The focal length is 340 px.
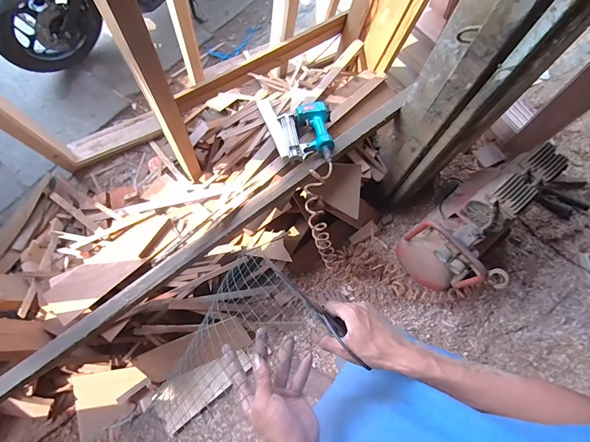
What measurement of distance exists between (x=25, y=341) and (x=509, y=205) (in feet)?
4.572

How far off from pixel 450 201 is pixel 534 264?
510 millimetres

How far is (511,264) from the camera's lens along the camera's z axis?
140.7 centimetres

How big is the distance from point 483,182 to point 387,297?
0.551m

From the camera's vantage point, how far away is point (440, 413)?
36.3 centimetres

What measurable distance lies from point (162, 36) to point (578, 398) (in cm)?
222.3

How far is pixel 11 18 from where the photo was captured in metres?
1.385

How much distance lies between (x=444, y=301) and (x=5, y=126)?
1.582 m

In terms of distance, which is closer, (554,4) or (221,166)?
(554,4)

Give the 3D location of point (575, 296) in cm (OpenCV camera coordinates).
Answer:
(115.5, 31.3, 138.9)

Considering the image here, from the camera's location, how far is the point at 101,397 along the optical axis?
124.0 cm

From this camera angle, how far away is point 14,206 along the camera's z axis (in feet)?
4.727

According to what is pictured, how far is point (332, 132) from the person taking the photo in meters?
1.185

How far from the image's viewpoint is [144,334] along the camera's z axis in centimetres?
114.9

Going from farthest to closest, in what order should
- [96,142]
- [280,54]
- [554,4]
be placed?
[96,142], [280,54], [554,4]

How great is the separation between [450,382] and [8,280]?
122.9cm

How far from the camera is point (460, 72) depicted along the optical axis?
0.795 metres

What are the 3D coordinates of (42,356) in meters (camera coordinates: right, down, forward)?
(-0.650, 0.349, 0.868)

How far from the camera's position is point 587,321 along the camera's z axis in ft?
4.385

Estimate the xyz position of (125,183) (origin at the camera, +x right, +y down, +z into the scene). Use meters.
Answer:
(-0.781, -0.174, 1.552)

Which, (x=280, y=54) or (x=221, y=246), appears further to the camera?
(x=280, y=54)

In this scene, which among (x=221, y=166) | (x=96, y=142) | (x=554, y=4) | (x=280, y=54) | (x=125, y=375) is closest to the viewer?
(x=554, y=4)

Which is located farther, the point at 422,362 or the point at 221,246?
the point at 221,246
